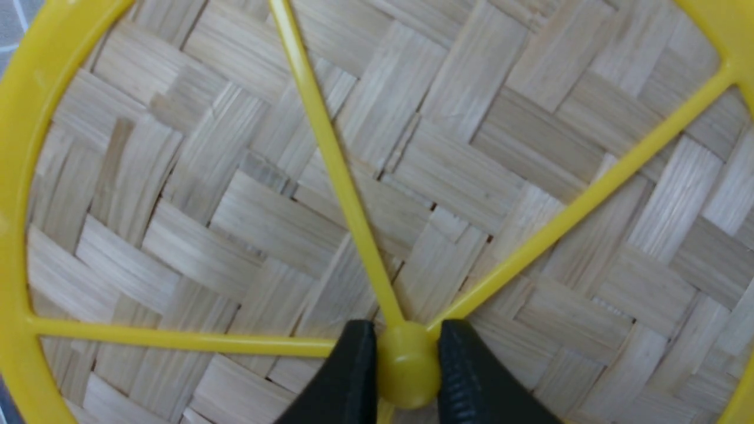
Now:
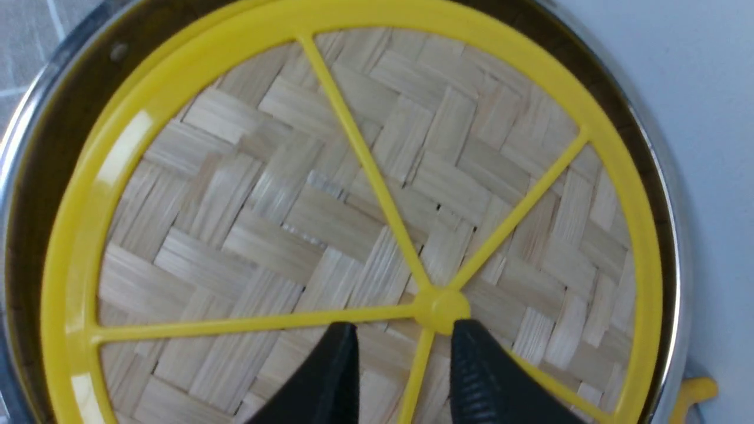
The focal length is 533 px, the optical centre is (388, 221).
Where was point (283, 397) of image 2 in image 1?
on the gripper
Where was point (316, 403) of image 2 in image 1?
on the gripper
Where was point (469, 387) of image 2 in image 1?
on the gripper
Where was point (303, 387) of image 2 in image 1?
on the gripper
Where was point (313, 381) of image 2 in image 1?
on the gripper
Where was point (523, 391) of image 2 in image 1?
on the gripper
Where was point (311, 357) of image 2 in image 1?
on the gripper
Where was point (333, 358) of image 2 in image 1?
on the gripper
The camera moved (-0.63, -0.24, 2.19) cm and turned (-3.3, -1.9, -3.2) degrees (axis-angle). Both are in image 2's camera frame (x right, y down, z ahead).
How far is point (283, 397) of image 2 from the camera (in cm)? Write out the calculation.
Same point in image 1: it moves with the camera, so can't triangulate
Depth ≈ 8.3 cm
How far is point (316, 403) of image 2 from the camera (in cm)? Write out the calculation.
Same point in image 1: it moves with the camera, so can't triangulate
Depth ≈ 8.1 cm
